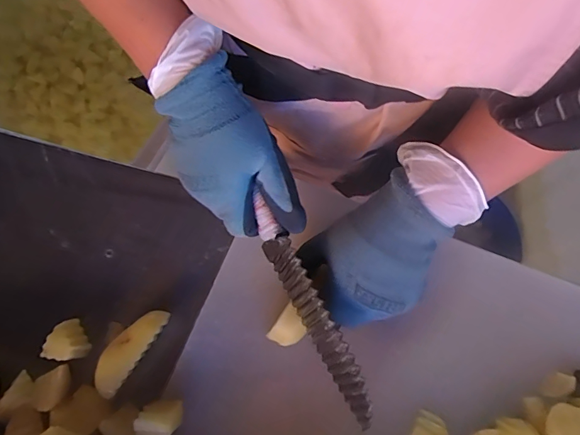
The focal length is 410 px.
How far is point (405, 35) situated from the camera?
0.168 meters

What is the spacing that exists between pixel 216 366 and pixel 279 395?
57 mm

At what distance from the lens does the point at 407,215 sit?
27.3 cm

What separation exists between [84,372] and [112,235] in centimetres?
11.9

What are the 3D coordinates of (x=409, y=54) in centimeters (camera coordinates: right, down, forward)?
(5.1, -7.0, 17.5)

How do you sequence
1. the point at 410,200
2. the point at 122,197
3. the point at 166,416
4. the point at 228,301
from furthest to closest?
1. the point at 122,197
2. the point at 228,301
3. the point at 166,416
4. the point at 410,200

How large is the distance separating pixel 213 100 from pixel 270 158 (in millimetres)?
53

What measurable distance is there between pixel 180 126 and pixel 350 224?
0.457 feet

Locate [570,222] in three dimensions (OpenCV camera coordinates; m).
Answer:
(0.446, 0.008, 0.649)

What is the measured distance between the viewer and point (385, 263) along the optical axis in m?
0.282

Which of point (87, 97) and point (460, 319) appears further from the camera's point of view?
point (87, 97)

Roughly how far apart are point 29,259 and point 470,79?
38.2 cm

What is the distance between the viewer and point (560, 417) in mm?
312

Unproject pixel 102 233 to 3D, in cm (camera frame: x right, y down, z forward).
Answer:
(-17.4, 1.5, 37.9)

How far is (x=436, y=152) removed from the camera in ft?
0.905

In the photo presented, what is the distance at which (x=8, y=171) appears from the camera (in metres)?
0.398

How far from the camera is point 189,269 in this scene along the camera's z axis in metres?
0.369

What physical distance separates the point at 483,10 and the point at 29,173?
41.0cm

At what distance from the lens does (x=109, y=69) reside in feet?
2.654

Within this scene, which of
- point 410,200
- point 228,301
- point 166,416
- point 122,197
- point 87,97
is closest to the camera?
point 410,200

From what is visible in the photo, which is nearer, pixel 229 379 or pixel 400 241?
pixel 400 241

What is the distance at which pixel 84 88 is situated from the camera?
2.591 ft

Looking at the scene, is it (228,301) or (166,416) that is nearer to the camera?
(166,416)
